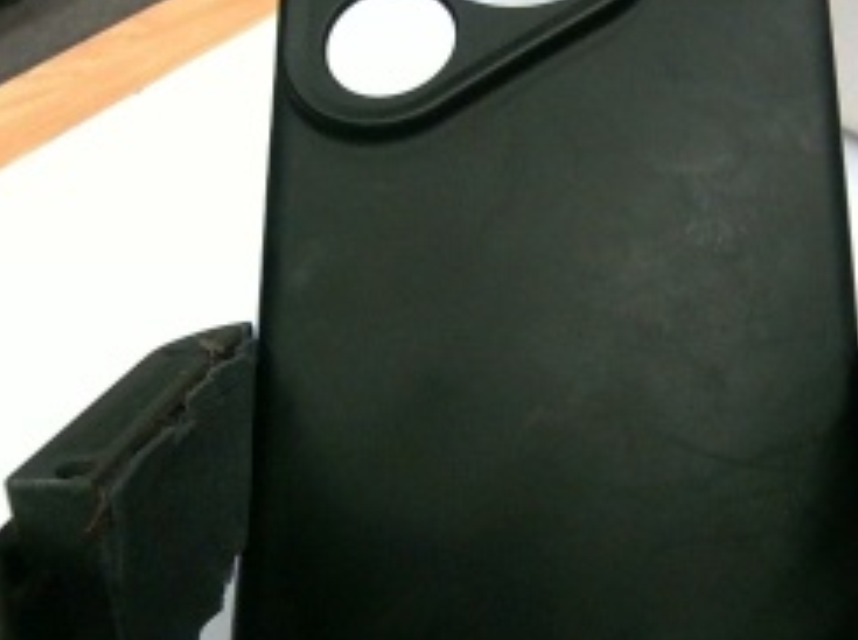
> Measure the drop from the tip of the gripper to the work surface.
about 0.103 meters
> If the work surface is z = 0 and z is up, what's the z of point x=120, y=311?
about 0.000 meters
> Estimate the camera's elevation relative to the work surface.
about 0.201 meters
